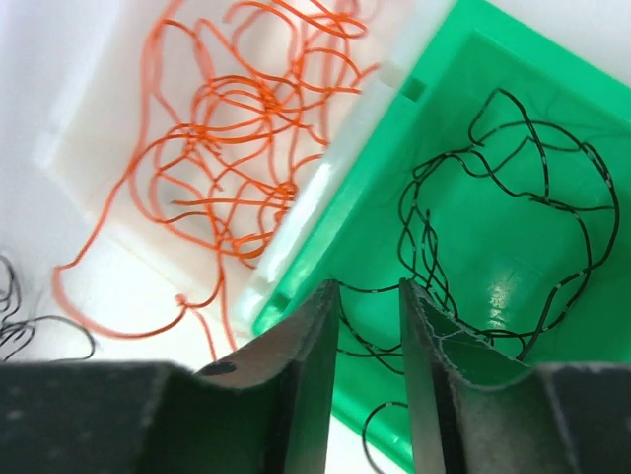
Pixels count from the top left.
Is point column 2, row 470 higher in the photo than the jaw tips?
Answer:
No.
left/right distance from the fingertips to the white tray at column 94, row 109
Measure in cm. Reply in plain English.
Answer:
Probably 16.9 cm left.
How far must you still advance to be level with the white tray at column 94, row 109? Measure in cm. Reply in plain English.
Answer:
Roughly 14.4 cm.
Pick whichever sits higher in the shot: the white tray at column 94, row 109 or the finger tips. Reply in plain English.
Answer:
The white tray at column 94, row 109 is higher in the shot.
